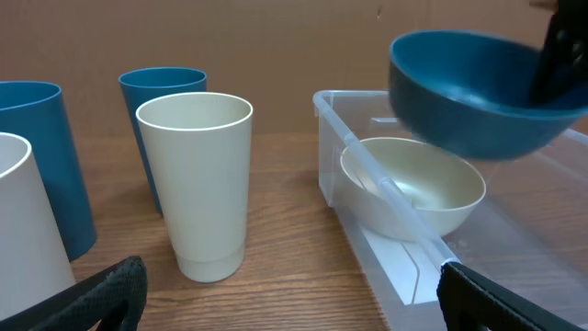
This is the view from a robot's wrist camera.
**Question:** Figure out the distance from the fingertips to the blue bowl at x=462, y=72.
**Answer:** Right now, the blue bowl at x=462, y=72 is 344 millimeters from the gripper tips.

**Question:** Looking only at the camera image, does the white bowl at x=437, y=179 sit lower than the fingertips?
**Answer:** No.

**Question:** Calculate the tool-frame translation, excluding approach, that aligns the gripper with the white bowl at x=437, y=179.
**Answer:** The in-plane displacement from the gripper axis to the white bowl at x=437, y=179 amounts to 194 millimeters to the right and 122 millimeters down.

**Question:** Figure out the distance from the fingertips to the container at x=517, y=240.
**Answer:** Right now, the container at x=517, y=240 is 392 millimeters from the gripper tips.

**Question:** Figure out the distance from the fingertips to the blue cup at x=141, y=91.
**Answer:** Right now, the blue cup at x=141, y=91 is 265 millimeters from the gripper tips.

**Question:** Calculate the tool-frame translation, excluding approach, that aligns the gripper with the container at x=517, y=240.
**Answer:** Aligning the claw with the container at x=517, y=240 in the gripper frame takes 276 millimeters to the right and 171 millimeters down.

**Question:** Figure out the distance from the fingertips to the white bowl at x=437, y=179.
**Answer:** Right now, the white bowl at x=437, y=179 is 365 millimeters from the gripper tips.

